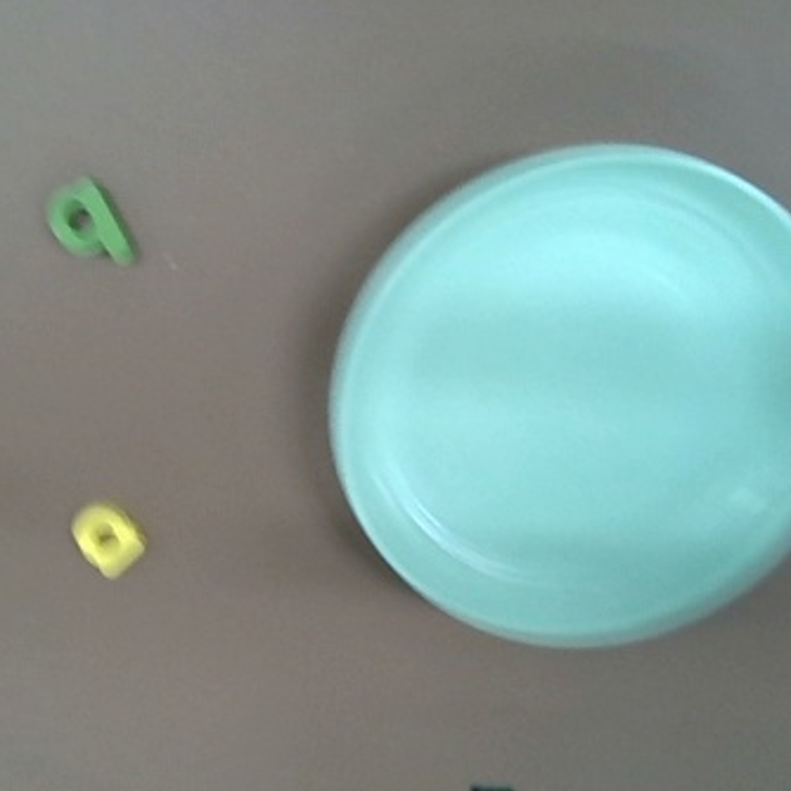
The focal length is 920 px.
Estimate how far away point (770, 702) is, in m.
0.42
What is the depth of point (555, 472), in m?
0.38
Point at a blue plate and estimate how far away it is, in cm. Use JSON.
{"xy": [595, 403], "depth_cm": 37.4}
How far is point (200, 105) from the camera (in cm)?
34.8
